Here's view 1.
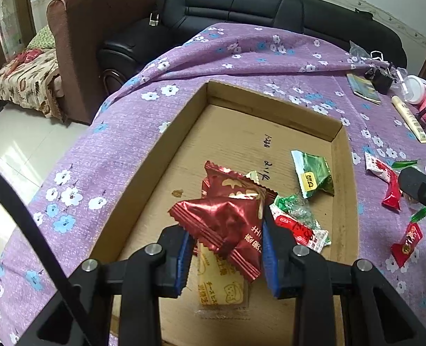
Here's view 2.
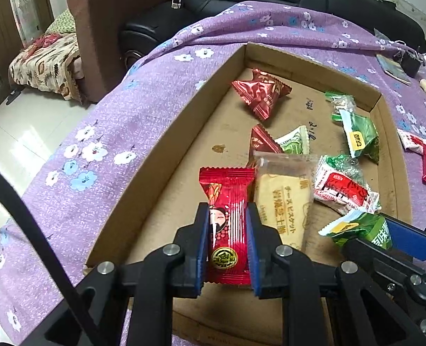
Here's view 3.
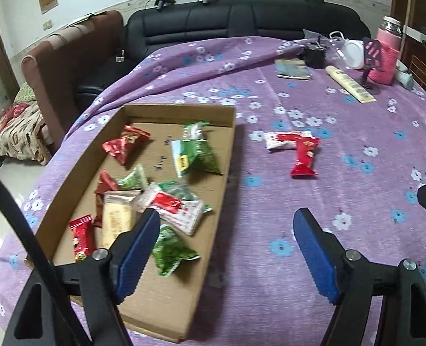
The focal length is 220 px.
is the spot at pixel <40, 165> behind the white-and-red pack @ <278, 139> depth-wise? Yes.
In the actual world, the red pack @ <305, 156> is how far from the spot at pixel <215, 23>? 134.9 cm.
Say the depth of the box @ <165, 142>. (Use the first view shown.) 22.1 cm.
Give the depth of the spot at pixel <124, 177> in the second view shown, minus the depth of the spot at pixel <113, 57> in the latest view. -118.8 cm.
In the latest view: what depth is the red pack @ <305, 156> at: 25.6 cm.
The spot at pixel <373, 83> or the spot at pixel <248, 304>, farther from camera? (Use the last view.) The spot at pixel <373, 83>.
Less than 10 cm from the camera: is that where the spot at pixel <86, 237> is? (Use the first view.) No.
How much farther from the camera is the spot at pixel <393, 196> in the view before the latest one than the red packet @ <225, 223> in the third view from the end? 4.8 cm.
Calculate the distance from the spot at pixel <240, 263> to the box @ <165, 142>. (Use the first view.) 15.9 cm.
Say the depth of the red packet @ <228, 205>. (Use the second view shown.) 11.5 cm.
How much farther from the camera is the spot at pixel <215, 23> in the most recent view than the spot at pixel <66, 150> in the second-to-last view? 100.0 cm.
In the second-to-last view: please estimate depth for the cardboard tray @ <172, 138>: 16.6 cm.
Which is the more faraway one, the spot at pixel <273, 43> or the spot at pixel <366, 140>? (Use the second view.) The spot at pixel <273, 43>.
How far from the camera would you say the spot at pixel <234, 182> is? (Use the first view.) 12.2 cm.
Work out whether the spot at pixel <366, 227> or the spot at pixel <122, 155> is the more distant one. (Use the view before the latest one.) The spot at pixel <122, 155>.
